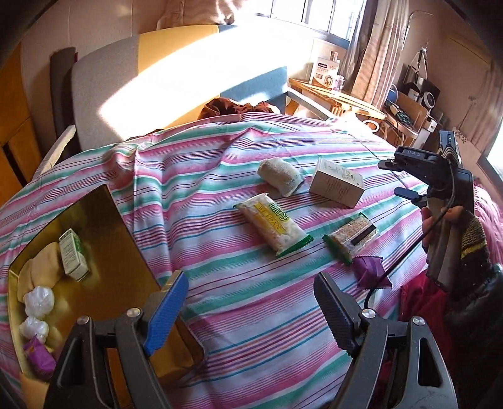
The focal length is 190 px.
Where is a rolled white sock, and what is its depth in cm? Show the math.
Pixel: (280, 176)
Endpoints: (263, 160), (297, 189)
Size in pixels = sqrt((297 - 263)^2 + (189 - 160)^2) = 45 px
Physical size ≈ 7.6 cm
Distance from the camera = focal length * physical size / size in pixels = 190 * 7.6 / 45 = 32.1 cm
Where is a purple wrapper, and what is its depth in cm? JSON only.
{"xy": [371, 271], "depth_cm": 21.7}
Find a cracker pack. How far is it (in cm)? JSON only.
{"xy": [351, 238], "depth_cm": 26.6}
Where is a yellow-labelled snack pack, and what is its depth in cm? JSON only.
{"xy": [274, 224], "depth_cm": 25.8}
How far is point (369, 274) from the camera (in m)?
0.215
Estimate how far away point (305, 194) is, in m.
0.342
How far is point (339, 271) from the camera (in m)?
0.248
